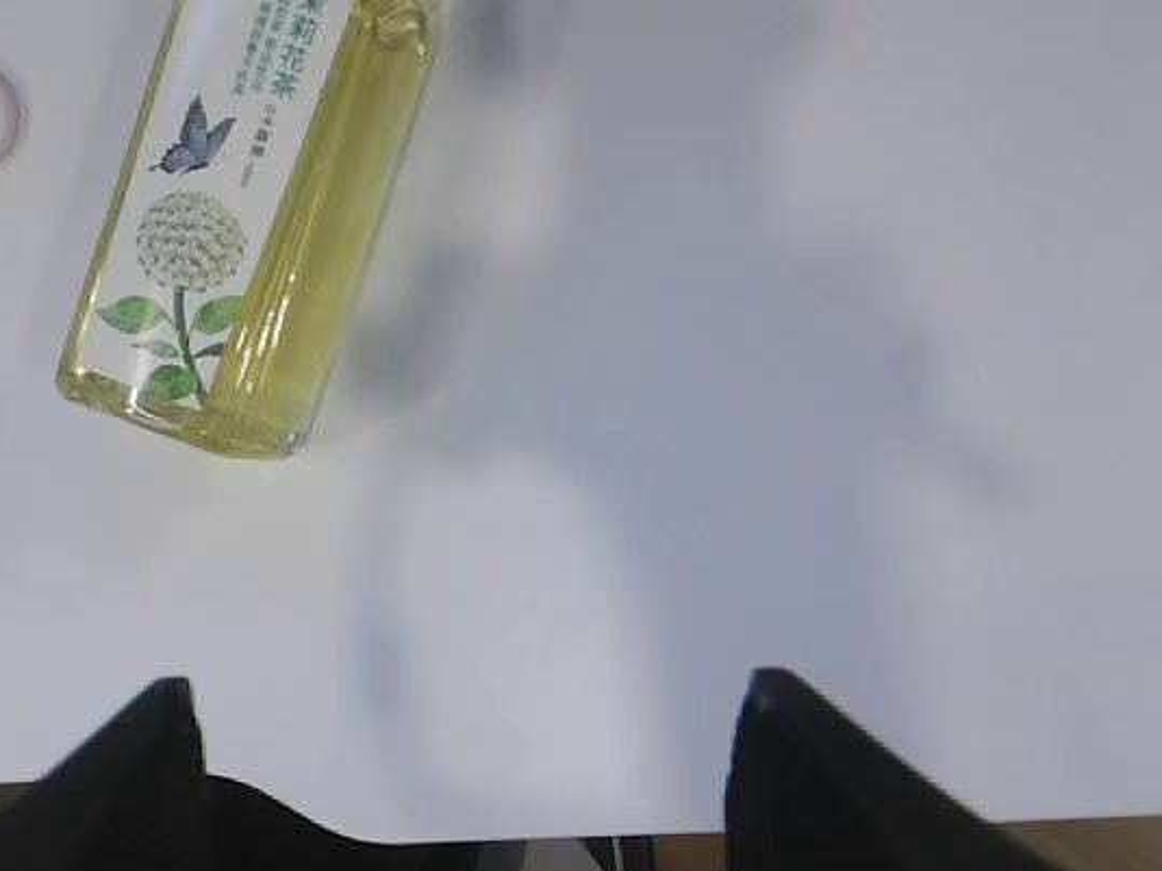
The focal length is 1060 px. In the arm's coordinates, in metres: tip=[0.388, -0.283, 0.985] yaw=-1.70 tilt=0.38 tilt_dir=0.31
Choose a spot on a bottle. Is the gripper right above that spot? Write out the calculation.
Bottle: at (281, 103)
Going straight down, the gripper lands at: (561, 511)
Error right in the image ≈ -0.067 m
Error up in the image ≈ 0.107 m
Image right, in the arm's axes = (cos(yaw), sin(yaw)) = (cos(-1.70), sin(-1.70)) = (-0.129, -0.992)
Image up, in the arm's axes = (-sin(yaw), cos(yaw)) = (0.992, -0.129)
Move = error right · image right + error up · image up = -0.067 · (-0.129, -0.992) + 0.107 · (0.992, -0.129) = (0.115, 0.053) m
Goal = tip + move = (0.388, -0.283) + (0.115, 0.053) = (0.503, -0.230) m
Distance to move = √(0.115² + 0.053²) = 0.127 m
Lined up (within 0.02 m)? 0.127 ≥ 0.02, so no
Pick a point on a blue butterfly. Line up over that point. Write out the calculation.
Blue butterfly: at (198, 142)
Going straight down, the gripper lands at: (561, 511)
Error right in the image ≈ -0.088 m
Error up in the image ≈ 0.098 m
Image right, in the arm's axes = (cos(yaw), sin(yaw)) = (cos(-1.70), sin(-1.70)) = (-0.129, -0.992)
Image up, in the arm's axes = (-sin(yaw), cos(yaw)) = (0.992, -0.129)
Move = error right · image right + error up · image up = -0.088 · (-0.129, -0.992) + 0.098 · (0.992, -0.129) = (0.109, 0.075) m
Goal = tip + move = (0.388, -0.283) + (0.109, 0.075) = (0.497, -0.208) m
Distance to move = √(0.109² + 0.075²) = 0.132 m
Lined up before moving (within 0.02 m)? 0.132 ≥ 0.02, so no
